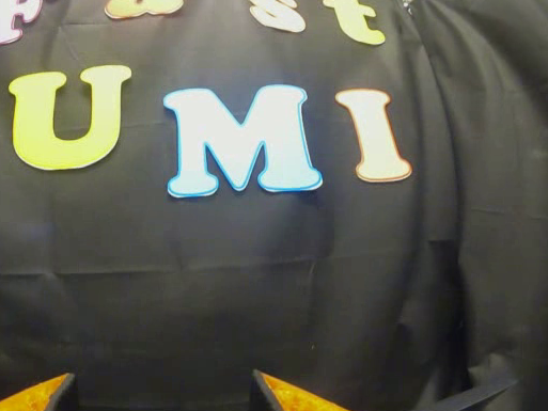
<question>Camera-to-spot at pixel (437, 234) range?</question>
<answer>It's 0.869m away.</answer>
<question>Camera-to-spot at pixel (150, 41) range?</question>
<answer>It's 0.796m away.</answer>
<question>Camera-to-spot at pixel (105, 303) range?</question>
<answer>It's 0.655m away.</answer>
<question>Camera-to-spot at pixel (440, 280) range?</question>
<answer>It's 0.852m away.</answer>
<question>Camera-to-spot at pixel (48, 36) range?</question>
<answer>It's 0.719m away.</answer>
